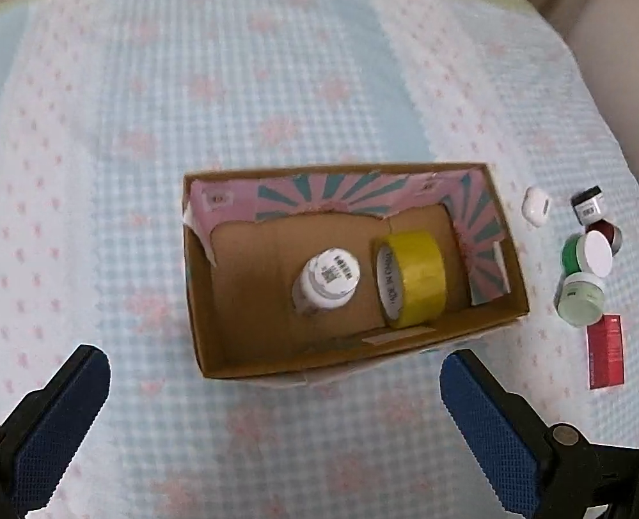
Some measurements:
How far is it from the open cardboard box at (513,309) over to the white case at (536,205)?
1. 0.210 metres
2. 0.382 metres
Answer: 1
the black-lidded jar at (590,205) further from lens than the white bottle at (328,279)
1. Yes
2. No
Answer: 1
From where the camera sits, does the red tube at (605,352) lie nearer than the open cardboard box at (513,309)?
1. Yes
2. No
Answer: 2
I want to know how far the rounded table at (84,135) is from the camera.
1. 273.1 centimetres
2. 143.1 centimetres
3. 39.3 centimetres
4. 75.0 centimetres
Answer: 3
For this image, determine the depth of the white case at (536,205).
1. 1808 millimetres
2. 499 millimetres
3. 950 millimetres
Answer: 2
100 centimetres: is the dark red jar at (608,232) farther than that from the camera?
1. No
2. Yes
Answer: 1
